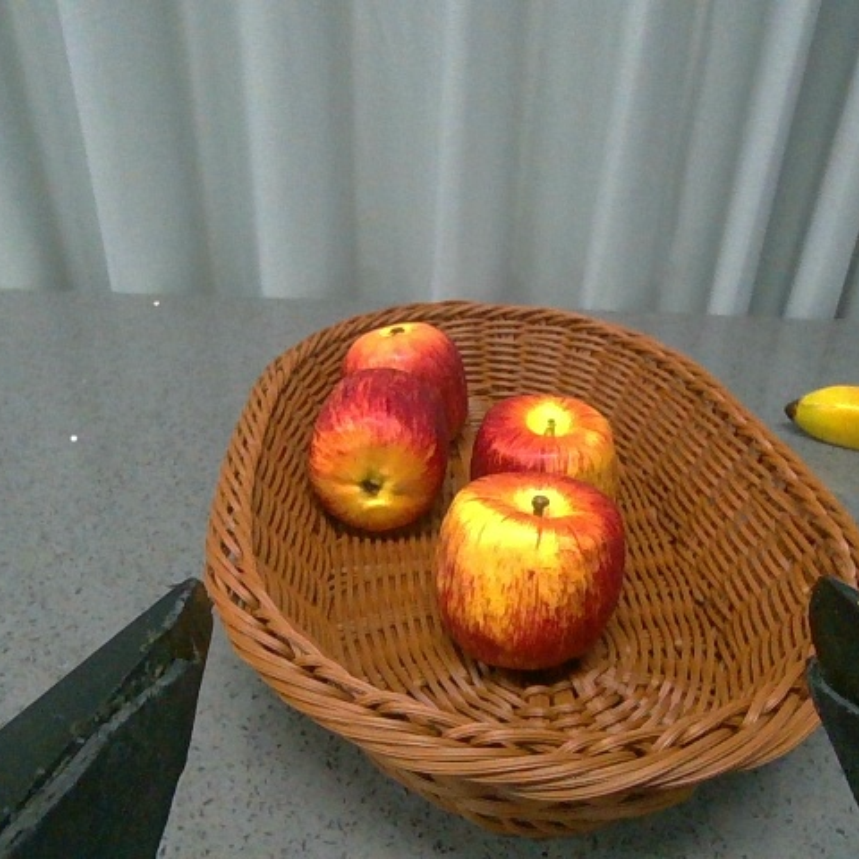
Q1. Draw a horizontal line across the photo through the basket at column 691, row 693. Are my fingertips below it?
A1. no

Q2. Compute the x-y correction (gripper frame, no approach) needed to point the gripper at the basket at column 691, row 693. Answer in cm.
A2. right 8.6 cm / down 14.2 cm

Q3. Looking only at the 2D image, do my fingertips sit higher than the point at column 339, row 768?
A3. yes

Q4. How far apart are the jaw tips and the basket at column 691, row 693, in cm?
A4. approximately 19.5 cm

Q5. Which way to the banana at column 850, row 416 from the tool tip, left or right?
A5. right

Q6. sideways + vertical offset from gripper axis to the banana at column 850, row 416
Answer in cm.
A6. right 25.0 cm / down 13.8 cm

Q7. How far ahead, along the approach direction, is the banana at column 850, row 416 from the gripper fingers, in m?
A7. approximately 0.310 m

